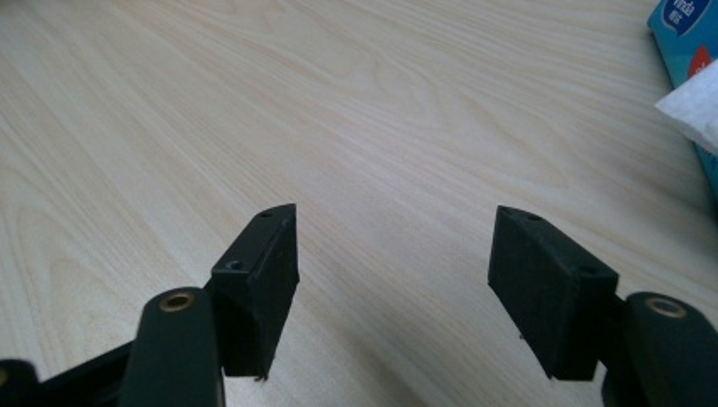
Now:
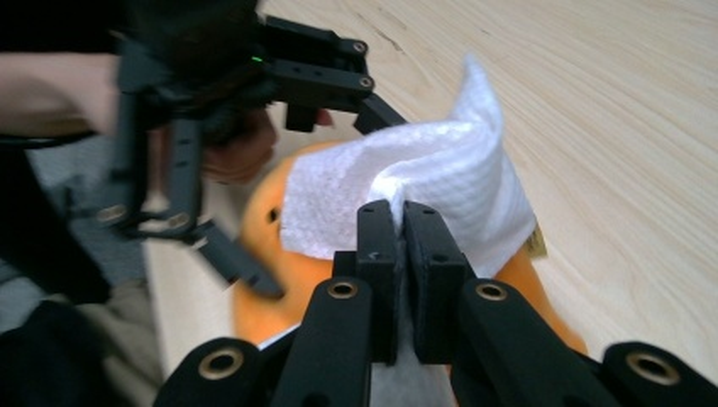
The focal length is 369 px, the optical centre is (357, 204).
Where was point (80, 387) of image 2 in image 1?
out of view
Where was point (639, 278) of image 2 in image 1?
[382, 64]
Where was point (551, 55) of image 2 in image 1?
out of view
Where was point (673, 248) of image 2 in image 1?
[411, 36]
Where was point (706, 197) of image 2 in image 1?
out of view
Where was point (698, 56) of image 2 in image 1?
out of view
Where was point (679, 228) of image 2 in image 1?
[417, 21]
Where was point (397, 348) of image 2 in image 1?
moved
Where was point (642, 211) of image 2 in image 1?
[387, 17]
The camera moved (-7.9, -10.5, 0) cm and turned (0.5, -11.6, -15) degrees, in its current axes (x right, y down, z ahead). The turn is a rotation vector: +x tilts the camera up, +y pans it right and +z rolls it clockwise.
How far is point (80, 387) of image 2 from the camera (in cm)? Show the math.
In image 1: out of view, so can't triangulate
Depth ≈ 24.3 cm
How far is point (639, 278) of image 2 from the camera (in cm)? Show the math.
In image 1: (382, 64)
Lens distortion: small
Corrected for the turn = (382, 64) rotated by (-0.5, 11.6, 15) degrees = (495, 83)
Disparity in y = 83 - 278 = -195 px
Pixels from centre = 83 - 204 = -121 px
Depth = (focal length × move down - pixels from centre × move ahead) / disparity = (369 × (-10.5) - (-121) × 0) / (-195) = (-3874.5 - 0) / (-195) = -3874.5 / (-195) = 19.9 cm
